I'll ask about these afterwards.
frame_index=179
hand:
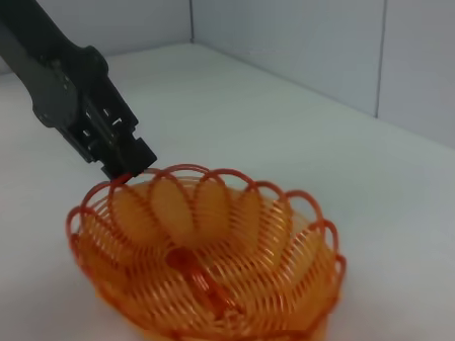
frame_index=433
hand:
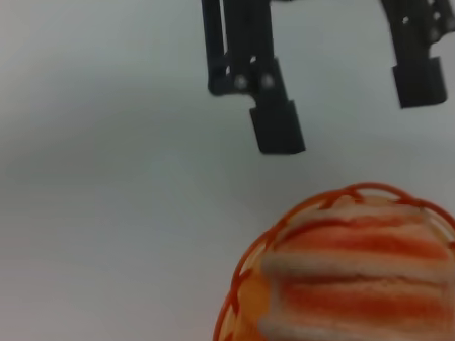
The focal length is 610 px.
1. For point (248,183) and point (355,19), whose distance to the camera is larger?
Point (355,19)
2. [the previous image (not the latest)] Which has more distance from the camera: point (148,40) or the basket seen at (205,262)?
Point (148,40)
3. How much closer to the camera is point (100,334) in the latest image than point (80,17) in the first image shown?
52.5 centimeters
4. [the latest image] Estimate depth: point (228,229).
Approx. 31.9 centimeters
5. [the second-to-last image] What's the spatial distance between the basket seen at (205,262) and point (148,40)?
Approx. 57.0 centimeters
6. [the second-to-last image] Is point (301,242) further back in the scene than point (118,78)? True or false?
False
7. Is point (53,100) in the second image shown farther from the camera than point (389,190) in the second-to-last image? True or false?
False
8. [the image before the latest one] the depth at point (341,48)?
Approx. 62.7 centimeters
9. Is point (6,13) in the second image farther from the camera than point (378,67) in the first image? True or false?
False
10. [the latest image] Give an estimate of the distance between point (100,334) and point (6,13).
Approx. 19.5 centimeters
